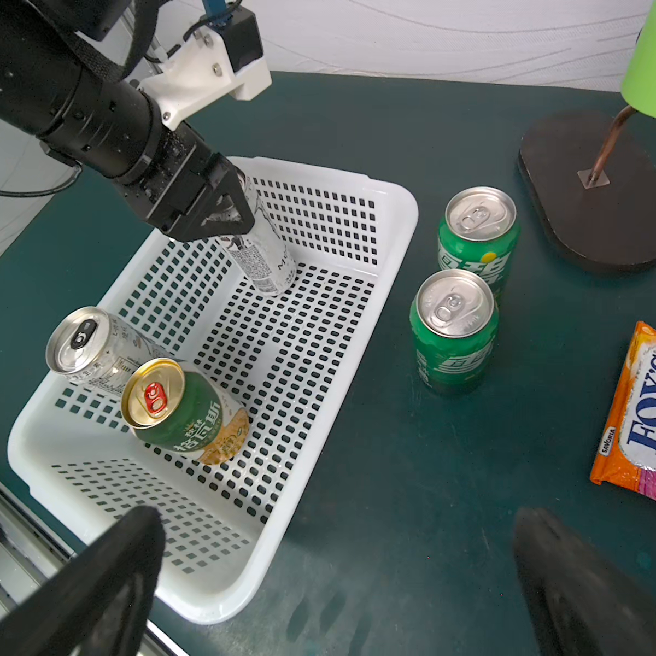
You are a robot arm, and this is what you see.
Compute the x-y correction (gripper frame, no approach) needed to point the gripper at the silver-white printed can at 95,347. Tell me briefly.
It's 0.181 metres left and 0.055 metres down.
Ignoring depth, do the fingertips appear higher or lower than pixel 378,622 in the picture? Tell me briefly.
The fingertips are higher in the picture.
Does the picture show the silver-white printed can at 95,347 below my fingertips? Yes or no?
No.
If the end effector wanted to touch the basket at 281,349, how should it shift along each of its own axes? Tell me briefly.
Shift 0.056 metres left, 0.127 metres down and 0.301 metres forward.
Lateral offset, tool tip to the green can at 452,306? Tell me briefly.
Looks like 0.092 metres right.
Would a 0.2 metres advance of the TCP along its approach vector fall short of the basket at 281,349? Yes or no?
yes
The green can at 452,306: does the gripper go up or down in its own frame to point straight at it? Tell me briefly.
Move the gripper down.
